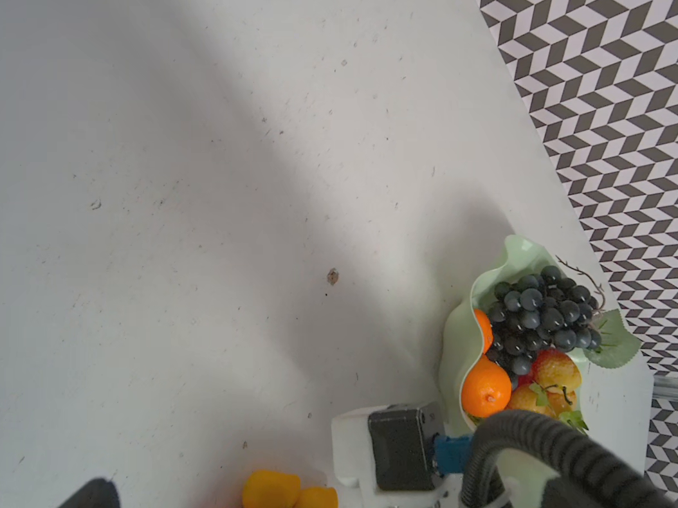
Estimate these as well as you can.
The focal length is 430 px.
the orange fruit at pixel (485, 386) sideways distance from gripper: 138 mm right.
the orange fruit at pixel (485, 386) depth value: 334 mm.
